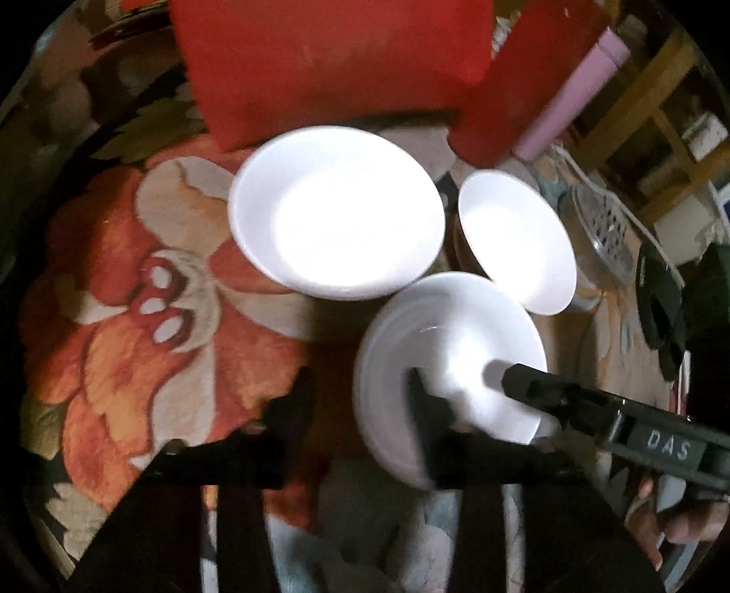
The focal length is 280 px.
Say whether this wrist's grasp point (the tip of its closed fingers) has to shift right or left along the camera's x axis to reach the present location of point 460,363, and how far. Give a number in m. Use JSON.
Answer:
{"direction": "right", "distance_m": 0.053}

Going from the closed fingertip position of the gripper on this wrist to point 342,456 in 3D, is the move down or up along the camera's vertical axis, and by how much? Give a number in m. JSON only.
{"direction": "down", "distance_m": 0.052}

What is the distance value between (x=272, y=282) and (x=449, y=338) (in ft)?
0.36

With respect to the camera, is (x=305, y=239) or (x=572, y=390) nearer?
(x=572, y=390)

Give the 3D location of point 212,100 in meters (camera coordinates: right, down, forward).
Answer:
(-0.105, -0.142, 0.135)

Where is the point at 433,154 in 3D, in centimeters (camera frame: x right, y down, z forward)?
(6.7, -14.4, 23.6)

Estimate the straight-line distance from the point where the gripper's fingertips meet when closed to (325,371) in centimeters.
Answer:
3.4

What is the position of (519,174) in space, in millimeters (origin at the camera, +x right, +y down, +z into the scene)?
(180, -150, 264)

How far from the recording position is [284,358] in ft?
0.51

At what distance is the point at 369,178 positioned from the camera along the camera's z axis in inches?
6.31

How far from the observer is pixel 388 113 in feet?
0.74

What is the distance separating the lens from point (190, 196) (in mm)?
170

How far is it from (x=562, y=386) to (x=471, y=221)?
128 millimetres

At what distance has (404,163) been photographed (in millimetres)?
155

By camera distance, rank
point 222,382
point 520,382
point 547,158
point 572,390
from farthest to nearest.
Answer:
point 547,158
point 222,382
point 520,382
point 572,390

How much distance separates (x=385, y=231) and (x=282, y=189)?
0.07 m

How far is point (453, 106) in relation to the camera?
223 mm

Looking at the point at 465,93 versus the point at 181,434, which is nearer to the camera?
the point at 181,434

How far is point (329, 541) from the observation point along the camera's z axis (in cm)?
12.4

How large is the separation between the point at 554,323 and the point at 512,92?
0.668 ft

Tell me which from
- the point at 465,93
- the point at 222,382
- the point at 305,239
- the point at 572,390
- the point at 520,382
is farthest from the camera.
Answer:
the point at 465,93

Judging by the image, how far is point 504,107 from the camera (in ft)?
0.57

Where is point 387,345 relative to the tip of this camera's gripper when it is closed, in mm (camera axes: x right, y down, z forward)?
(11, -16, -1)

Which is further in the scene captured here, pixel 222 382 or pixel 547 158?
pixel 547 158

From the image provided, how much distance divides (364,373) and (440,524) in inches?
5.12

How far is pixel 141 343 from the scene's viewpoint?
0.441 ft
